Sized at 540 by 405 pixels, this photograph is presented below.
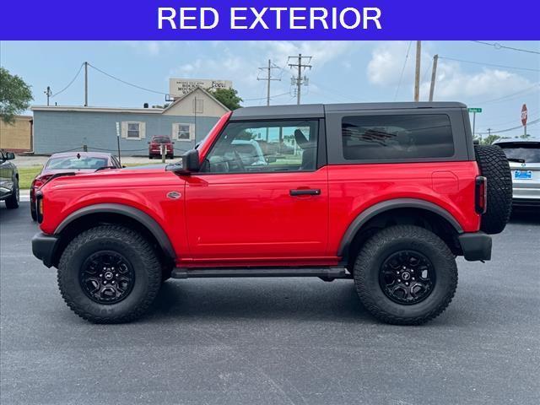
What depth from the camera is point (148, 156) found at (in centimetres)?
3675

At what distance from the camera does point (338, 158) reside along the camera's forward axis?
15.6 feet

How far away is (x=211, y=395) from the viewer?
136 inches

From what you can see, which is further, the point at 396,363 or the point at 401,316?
the point at 401,316

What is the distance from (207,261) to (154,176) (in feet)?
2.93

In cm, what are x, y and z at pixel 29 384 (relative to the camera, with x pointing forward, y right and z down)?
(367, -164, 124)

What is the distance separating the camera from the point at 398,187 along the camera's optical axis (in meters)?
4.64

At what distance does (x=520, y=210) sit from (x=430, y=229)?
6.22 metres

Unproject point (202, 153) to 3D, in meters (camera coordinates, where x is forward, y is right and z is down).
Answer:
(4.83, -0.61, -0.44)

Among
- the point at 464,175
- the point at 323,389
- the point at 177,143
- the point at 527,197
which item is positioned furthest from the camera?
the point at 177,143

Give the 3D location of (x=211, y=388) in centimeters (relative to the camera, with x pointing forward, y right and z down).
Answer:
(355, -39, 123)

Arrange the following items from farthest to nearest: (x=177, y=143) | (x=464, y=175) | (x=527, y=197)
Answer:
(x=177, y=143)
(x=527, y=197)
(x=464, y=175)

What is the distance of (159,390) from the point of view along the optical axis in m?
3.53

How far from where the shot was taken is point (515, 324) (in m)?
4.76

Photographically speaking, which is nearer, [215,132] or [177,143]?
[215,132]

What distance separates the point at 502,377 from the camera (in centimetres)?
369

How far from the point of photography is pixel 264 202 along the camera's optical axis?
4684 millimetres

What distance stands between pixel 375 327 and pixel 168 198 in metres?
2.13

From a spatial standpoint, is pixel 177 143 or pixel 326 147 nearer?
pixel 326 147

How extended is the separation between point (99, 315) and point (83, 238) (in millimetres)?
706

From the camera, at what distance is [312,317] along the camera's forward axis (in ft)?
16.2

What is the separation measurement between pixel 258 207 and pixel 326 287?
5.65 feet

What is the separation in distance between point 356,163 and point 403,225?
71 centimetres
